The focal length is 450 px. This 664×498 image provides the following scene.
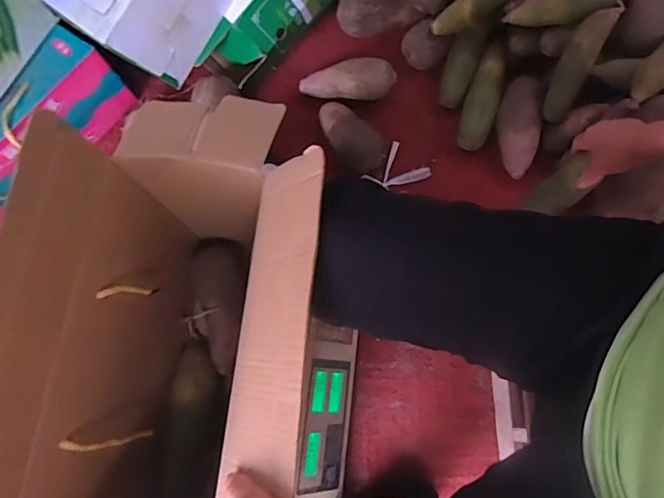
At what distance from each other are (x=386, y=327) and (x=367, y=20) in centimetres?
65.7

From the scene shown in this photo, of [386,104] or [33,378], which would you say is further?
[386,104]

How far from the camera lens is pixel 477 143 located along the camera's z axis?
0.77 meters

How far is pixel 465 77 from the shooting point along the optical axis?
2.501 feet

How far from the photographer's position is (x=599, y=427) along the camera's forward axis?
11.90 inches

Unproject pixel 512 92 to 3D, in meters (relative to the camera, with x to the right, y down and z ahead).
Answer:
(0.315, -0.271, 0.751)

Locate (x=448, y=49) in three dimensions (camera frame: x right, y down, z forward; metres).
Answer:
(0.206, -0.352, 0.776)

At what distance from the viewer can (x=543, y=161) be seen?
0.79 metres

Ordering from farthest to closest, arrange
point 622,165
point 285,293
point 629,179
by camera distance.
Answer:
point 629,179 > point 622,165 > point 285,293

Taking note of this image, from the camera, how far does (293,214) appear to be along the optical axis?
0.34m

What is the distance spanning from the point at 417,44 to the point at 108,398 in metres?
0.70

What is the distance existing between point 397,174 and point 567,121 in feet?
0.98

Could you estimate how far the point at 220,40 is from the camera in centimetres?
76.6

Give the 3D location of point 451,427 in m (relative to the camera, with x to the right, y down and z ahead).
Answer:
(0.186, 0.277, 0.679)

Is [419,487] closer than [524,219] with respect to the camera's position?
No

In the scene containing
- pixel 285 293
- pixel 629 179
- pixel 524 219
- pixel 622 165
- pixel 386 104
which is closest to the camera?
pixel 285 293

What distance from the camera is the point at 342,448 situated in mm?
669

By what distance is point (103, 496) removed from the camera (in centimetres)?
44.8

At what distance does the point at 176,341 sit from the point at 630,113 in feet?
2.35

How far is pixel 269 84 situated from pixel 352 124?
0.19 m

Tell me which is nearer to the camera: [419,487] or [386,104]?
[419,487]

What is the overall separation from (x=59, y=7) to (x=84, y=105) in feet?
0.45

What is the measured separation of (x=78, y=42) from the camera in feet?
2.39
